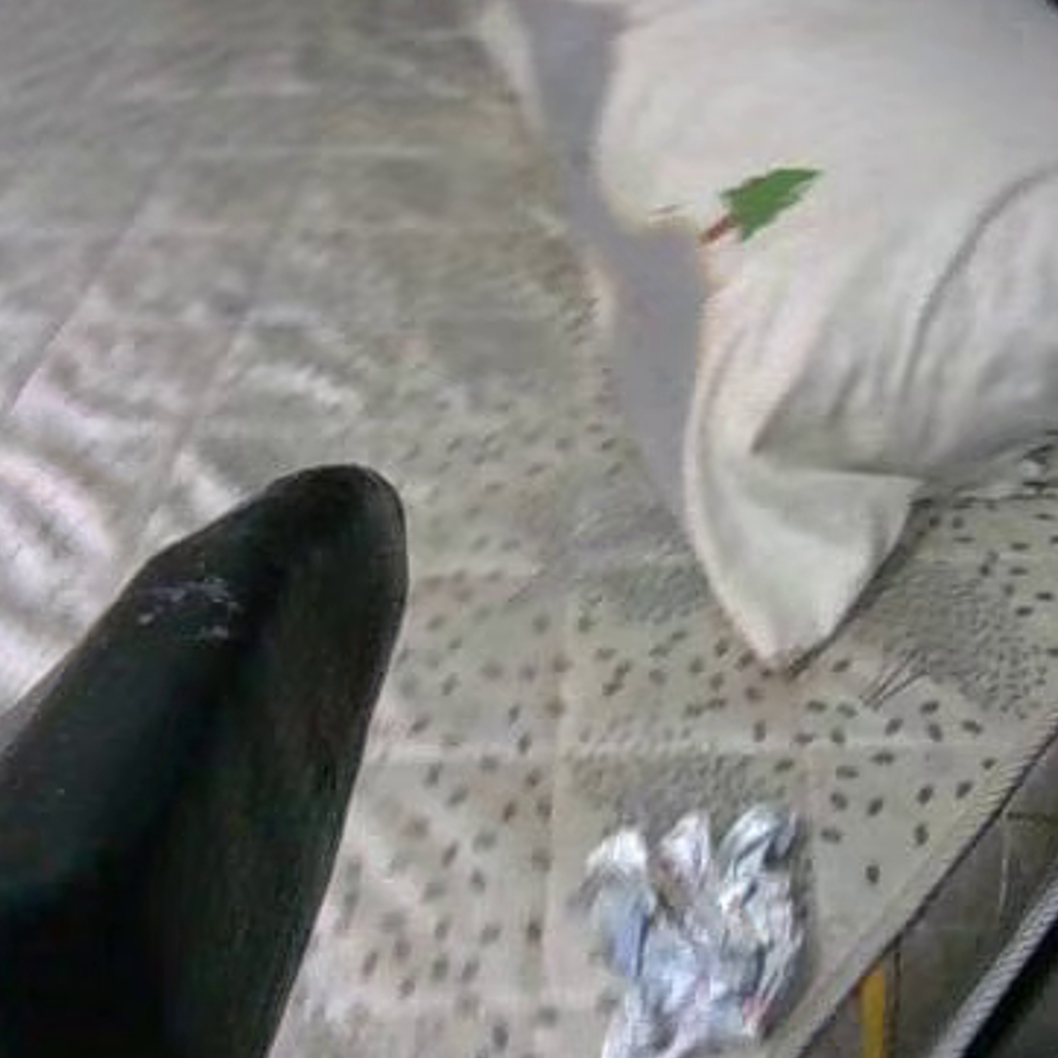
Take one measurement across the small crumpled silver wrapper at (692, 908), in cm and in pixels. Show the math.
Actual size ≈ 7.5 cm
Edge pixels: (685, 817), (705, 1050)
Size in pixels = √((705 - 685)² + (1050 - 817)²) = 234 px
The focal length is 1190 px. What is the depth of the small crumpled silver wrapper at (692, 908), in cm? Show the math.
Distance from the camera = focal length · actual size / size in pixels = 1190 · 7.5 / 234 = 38.1 cm
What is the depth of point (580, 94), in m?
0.66
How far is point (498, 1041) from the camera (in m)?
0.39
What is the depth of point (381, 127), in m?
0.80
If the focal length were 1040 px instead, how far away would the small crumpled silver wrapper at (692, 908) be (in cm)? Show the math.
Distance from the camera = focal length · actual size / size in pixels = 1040 · 7.5 / 234 = 33.3 cm
